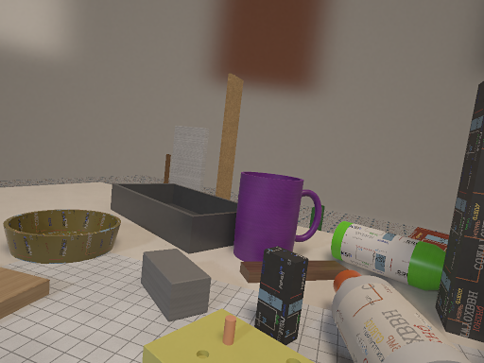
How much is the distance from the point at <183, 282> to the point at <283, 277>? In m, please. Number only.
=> 0.081
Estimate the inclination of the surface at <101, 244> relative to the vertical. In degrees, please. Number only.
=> 13
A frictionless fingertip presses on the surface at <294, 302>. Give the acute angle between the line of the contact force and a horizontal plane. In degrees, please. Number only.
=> 1
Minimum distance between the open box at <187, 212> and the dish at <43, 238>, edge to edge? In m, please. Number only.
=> 0.061
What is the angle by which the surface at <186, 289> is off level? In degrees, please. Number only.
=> 90
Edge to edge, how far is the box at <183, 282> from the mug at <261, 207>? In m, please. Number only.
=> 0.102
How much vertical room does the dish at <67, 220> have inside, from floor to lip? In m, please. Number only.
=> 0.029
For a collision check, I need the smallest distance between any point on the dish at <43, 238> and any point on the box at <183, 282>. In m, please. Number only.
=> 0.078
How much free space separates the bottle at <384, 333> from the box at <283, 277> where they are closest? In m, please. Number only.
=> 0.027
